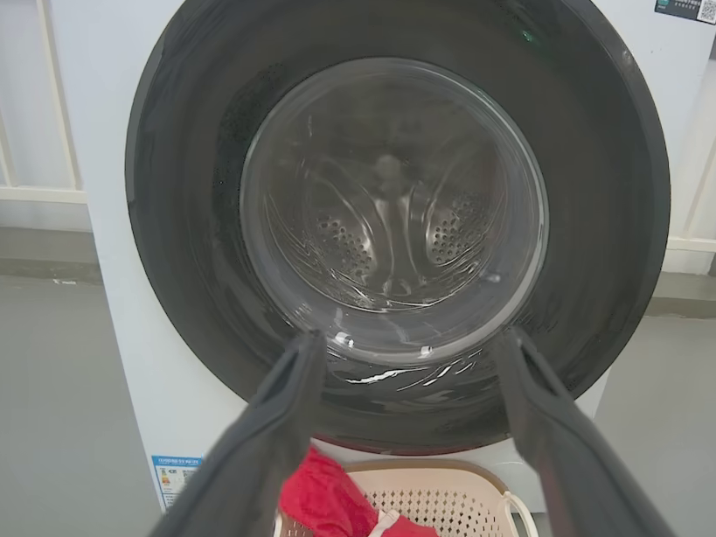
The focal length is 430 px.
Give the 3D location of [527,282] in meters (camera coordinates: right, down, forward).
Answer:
(0.173, 0.015, 0.418)

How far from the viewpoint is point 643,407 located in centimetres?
84.0

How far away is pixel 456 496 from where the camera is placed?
554 millimetres

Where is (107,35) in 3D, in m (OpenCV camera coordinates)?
(-0.206, -0.193, 0.378)

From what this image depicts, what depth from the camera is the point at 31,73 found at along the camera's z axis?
1.152 metres

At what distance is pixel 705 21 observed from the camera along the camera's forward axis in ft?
1.113

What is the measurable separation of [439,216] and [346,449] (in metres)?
0.317

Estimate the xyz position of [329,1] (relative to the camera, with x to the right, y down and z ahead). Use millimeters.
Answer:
(-22, -206, 331)

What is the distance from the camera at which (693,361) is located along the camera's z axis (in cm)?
98.4

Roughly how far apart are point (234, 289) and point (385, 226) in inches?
6.61

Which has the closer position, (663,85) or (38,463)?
(663,85)

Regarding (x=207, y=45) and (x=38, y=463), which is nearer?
(x=207, y=45)

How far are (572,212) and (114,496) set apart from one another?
734 mm

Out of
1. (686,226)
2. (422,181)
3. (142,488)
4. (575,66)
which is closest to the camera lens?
(575,66)

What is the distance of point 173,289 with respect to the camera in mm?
439

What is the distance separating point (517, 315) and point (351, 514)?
31.5cm

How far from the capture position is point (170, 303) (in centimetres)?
44.6

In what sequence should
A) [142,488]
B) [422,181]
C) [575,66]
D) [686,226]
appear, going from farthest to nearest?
[686,226]
[142,488]
[422,181]
[575,66]

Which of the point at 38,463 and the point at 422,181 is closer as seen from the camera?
the point at 422,181

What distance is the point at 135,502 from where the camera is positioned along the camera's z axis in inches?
26.07

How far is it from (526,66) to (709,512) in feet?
2.470

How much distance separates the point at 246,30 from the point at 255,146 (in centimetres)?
9.9

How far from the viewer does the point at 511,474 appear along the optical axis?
1.838 ft
